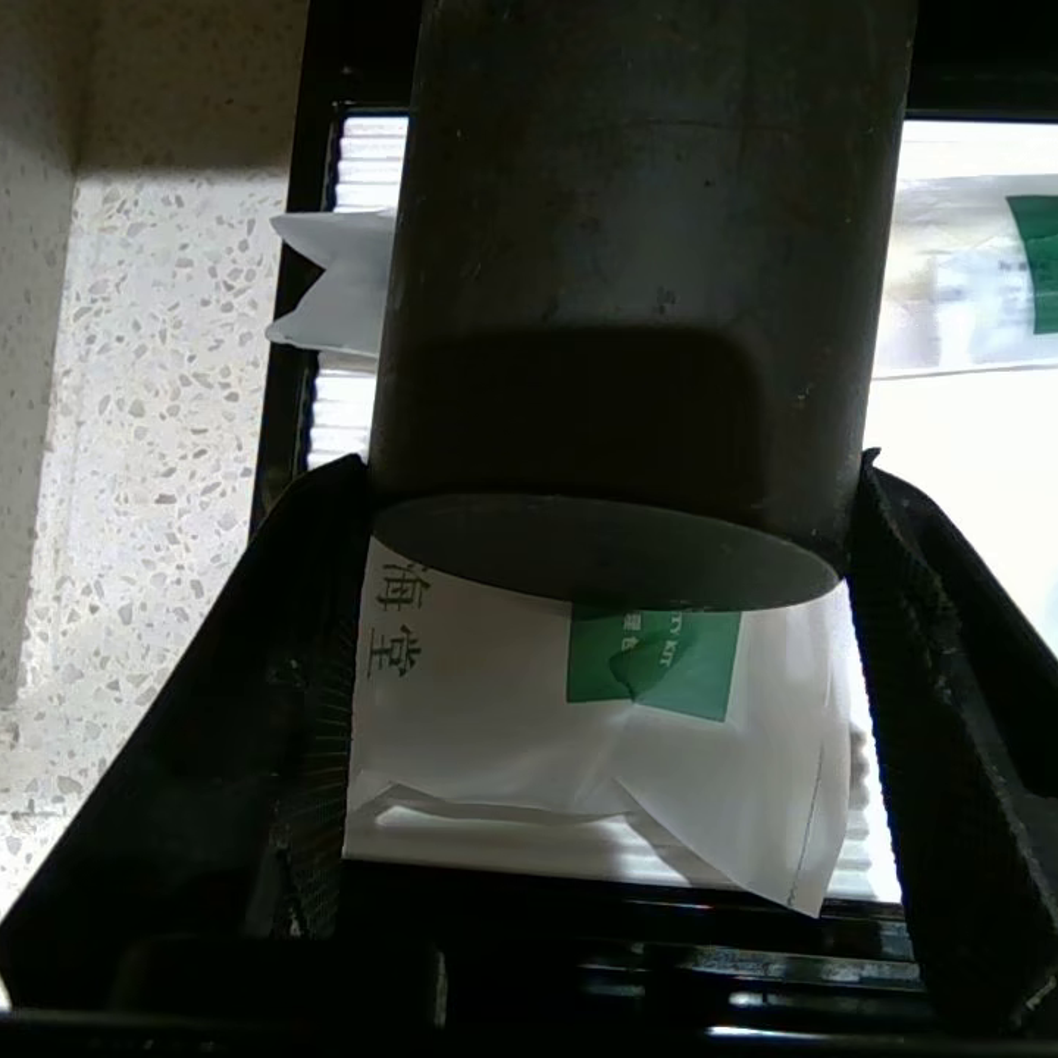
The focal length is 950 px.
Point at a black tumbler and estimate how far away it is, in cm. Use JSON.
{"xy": [628, 365], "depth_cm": 9.6}
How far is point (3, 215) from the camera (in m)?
0.234
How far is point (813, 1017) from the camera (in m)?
0.160
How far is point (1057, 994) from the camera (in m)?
0.072
